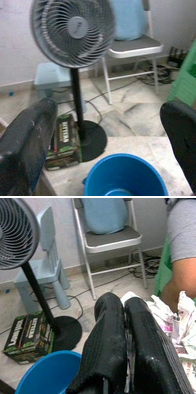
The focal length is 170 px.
**Question:** Depth to point (34, 329), please.
**Answer:** Approx. 0.888 meters

**Question:** How far from the camera would you say point (135, 278) is?
**Answer:** Approx. 1.326 meters

**Question:** Tell me the distance between the camera and point (30, 311).
**Answer:** Approx. 1.195 meters

